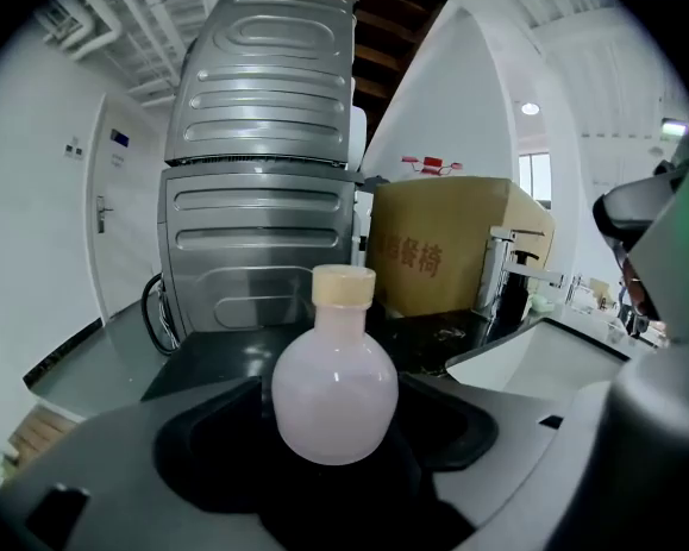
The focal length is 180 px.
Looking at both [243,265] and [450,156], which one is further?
[450,156]

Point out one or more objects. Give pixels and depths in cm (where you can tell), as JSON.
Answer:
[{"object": "round pale pink bottle", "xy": [334, 392]}, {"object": "cardboard box", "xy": [456, 244], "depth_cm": 40.5}, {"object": "dark counter", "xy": [210, 356]}, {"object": "steel washing machine", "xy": [265, 219], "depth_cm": 40.1}]

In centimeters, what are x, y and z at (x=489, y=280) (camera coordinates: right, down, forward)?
(27.2, 0.5, 28.9)

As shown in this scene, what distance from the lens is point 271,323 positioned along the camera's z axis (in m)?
0.46

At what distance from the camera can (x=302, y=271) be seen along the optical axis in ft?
1.51

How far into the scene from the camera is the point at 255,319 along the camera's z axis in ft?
1.44

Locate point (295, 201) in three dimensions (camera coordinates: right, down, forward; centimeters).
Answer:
(-11.7, -18.2, 41.5)

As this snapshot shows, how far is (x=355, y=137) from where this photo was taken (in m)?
0.45

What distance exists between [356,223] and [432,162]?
0.35 meters

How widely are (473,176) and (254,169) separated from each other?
507 millimetres

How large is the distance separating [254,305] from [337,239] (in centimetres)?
28.1

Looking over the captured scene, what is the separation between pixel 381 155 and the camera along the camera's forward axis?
5.616 ft

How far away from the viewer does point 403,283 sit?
23.03 inches

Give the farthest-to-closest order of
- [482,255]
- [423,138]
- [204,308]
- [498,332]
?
[423,138], [204,308], [482,255], [498,332]

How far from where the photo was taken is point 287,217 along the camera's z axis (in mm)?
417

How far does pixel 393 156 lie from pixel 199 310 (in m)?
1.87

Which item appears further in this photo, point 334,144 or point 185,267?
point 334,144

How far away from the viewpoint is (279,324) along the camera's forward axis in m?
0.47
